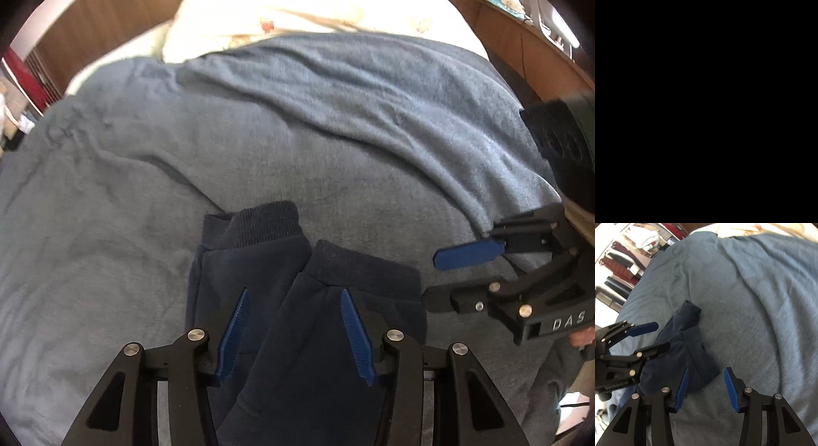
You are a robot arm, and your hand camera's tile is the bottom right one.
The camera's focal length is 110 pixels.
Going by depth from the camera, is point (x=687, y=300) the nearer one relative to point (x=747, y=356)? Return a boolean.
false

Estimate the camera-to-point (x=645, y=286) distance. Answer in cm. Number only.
63.2

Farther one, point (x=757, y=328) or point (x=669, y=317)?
point (x=669, y=317)

